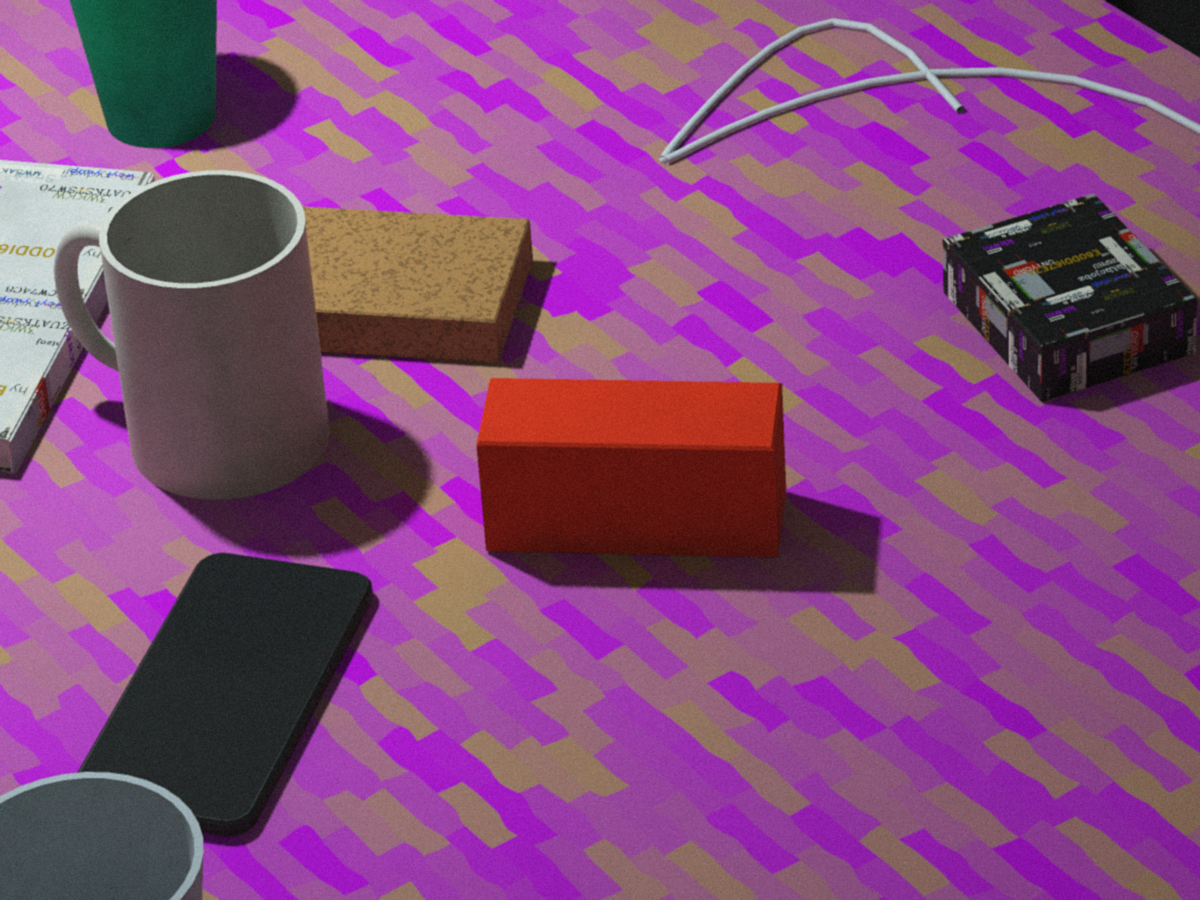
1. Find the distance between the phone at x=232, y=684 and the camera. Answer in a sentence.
Relative to the camera, the phone at x=232, y=684 sits at a depth of 1.71 m.
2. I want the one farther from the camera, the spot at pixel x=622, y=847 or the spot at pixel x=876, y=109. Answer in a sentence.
Out of the spot at pixel x=622, y=847 and the spot at pixel x=876, y=109, the one further from the camera is the spot at pixel x=876, y=109.
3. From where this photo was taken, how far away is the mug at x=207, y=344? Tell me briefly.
The depth at the mug at x=207, y=344 is 1.77 m.
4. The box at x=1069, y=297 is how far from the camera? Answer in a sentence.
The photo places the box at x=1069, y=297 at a depth of 1.85 m.
